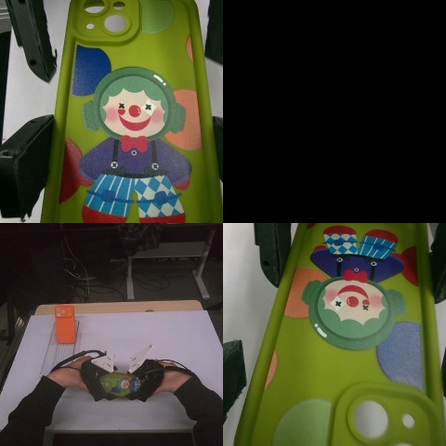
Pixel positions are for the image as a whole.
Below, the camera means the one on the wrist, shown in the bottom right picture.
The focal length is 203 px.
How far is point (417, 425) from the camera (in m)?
0.074
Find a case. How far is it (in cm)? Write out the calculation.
Position in the image: (345, 362)
Endpoints: (265, 334), (437, 334)
Span in the image = 437 - 265 = 172 px
Physical span ≈ 7.1 cm
Depth = focal length × physical span / span in the image = 203 × 7.1 / 172 = 8.4 cm
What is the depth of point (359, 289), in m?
0.098
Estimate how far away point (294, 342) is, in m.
0.090
